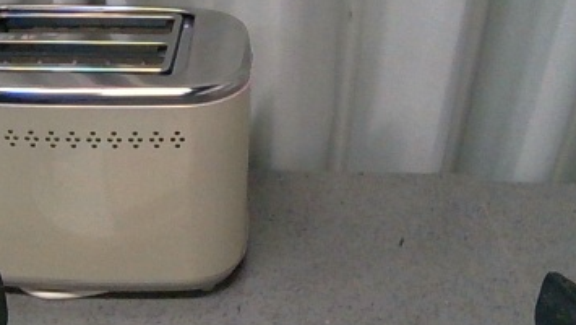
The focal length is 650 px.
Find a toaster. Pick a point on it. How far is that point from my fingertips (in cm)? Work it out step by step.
Where the fingertips would meet: at (256, 289), depth ≈ 10.0 cm
Toaster: at (72, 137), depth ≈ 41.5 cm
Ahead = object depth - fingertip depth = 41.5 - 10.0 = 31.5 cm
Right of the fingertips ≈ -9.3 cm
Down from the fingertips ≈ -2.7 cm
Straight-line distance = sqrt(ahead^2 + right^2 + down^2) = sqrt(31.5^2 + (-9.3)^2 + (-2.7)^2) = 33.0 cm
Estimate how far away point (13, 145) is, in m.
0.423
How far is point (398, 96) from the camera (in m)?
0.633
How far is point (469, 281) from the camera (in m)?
0.513
